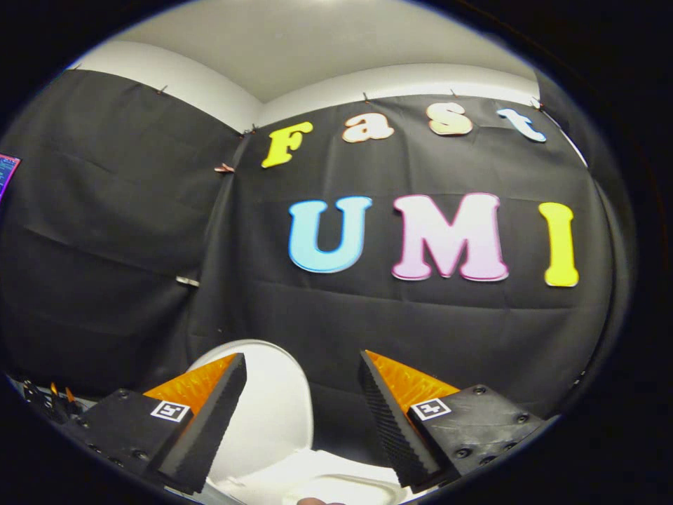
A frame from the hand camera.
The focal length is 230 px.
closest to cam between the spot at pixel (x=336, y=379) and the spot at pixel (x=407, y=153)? spot at pixel (x=336, y=379)
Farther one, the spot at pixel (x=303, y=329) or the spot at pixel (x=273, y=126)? spot at pixel (x=273, y=126)
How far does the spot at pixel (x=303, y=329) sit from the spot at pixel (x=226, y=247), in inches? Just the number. 25
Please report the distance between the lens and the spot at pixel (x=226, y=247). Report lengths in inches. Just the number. 41
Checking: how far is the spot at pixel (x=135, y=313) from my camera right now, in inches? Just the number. 25
